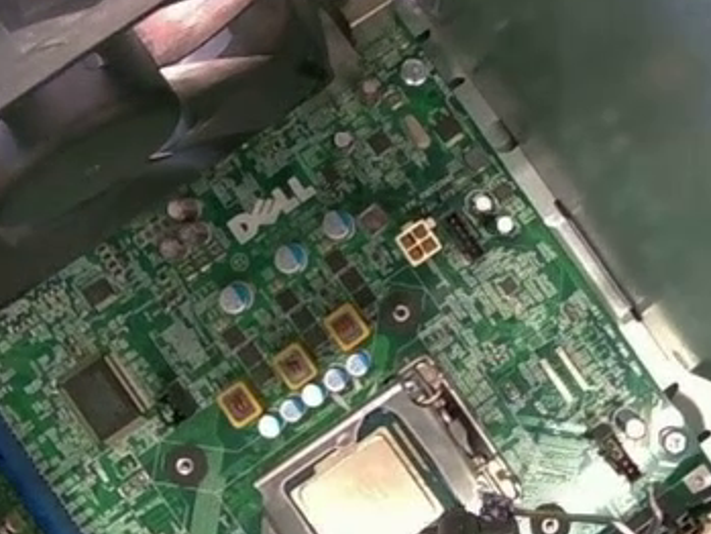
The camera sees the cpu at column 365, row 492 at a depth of 23 cm.
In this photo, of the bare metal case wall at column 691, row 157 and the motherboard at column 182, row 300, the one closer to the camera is the bare metal case wall.
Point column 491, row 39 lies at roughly 20 cm from the camera.
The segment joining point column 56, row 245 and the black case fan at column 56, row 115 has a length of 6 cm.
